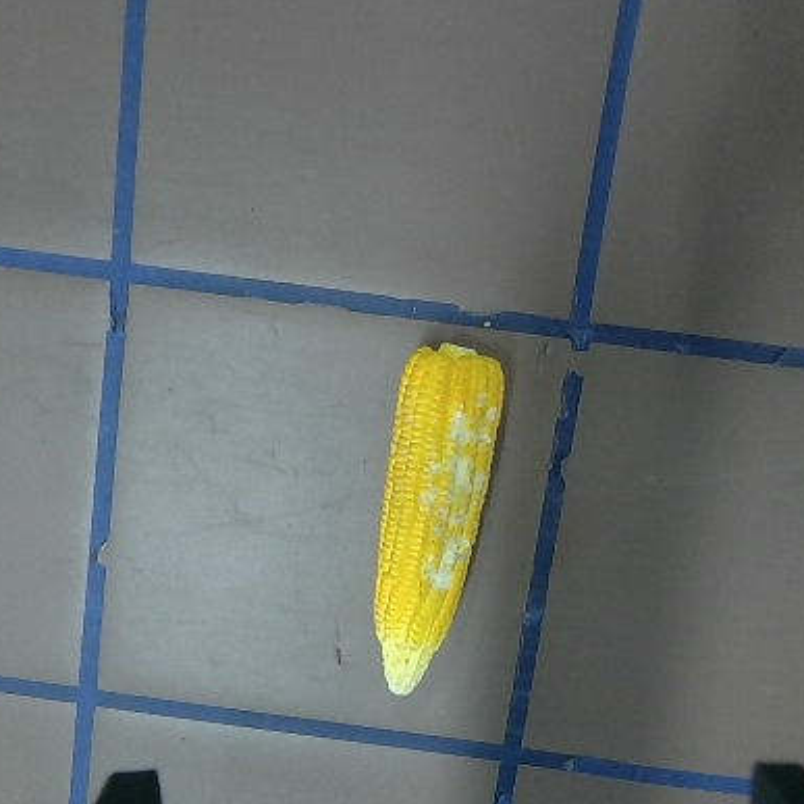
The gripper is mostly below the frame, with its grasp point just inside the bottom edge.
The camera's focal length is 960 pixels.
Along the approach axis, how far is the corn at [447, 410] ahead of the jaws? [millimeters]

305 mm

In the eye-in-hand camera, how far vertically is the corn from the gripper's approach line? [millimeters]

up 40 mm

